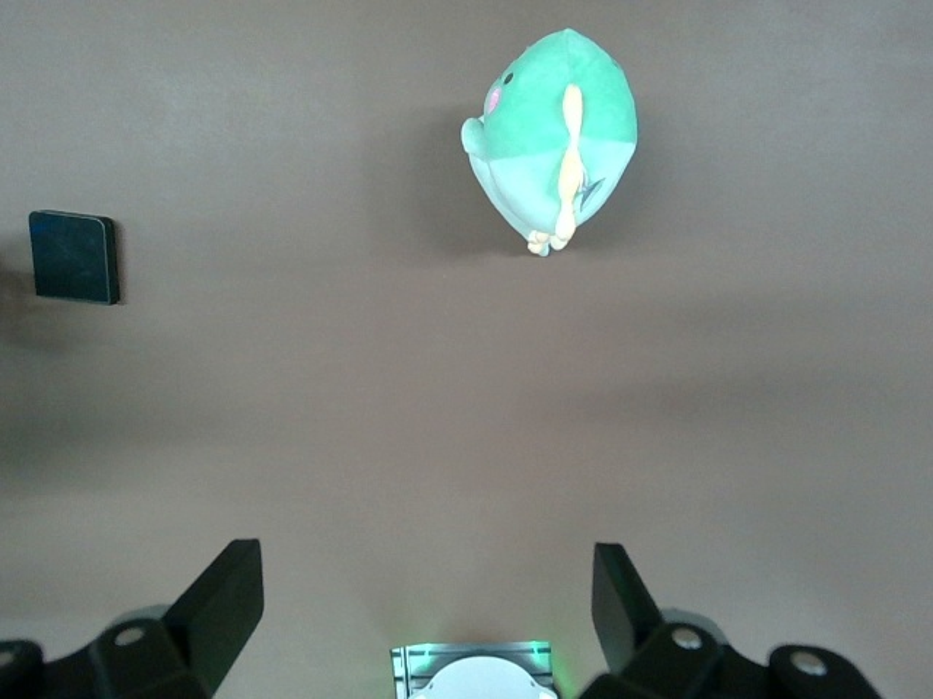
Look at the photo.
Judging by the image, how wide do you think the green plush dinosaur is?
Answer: 10.5 cm.
